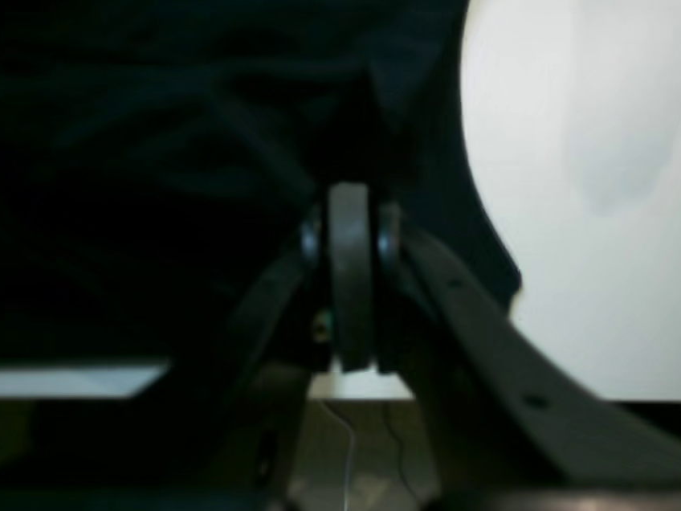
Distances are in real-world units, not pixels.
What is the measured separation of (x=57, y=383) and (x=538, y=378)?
0.149 metres

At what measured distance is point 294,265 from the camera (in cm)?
9.4

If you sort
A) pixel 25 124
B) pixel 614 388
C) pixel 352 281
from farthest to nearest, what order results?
1. pixel 614 388
2. pixel 25 124
3. pixel 352 281

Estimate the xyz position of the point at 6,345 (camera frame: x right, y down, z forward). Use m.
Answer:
(-0.102, 0.028, 0.141)

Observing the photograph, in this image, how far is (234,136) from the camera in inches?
5.93

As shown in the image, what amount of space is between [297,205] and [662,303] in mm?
185

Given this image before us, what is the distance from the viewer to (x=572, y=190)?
0.620 feet

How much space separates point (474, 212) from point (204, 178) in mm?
104

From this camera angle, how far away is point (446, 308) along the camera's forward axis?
0.075m

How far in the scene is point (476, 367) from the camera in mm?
62

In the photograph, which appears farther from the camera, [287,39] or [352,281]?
[287,39]

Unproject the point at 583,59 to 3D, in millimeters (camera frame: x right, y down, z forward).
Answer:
(107, -86, 185)

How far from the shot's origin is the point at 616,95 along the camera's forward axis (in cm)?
19.1

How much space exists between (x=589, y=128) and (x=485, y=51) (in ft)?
0.197

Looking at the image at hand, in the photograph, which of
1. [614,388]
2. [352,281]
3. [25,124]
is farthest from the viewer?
[614,388]

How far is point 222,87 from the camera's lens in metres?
0.150

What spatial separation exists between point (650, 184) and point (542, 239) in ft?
0.217

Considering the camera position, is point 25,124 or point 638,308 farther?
point 638,308

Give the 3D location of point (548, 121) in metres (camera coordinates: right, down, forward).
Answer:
(0.089, -0.058, 0.183)

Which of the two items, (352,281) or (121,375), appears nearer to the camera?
(352,281)

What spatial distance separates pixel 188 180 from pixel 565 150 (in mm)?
155

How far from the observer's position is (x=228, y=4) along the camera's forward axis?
0.148m

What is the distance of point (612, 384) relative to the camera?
0.664 ft
